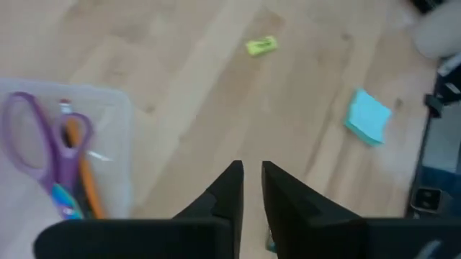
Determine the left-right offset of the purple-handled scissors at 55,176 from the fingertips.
7.2 inches left.
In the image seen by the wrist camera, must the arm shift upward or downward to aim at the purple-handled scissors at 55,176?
Down.
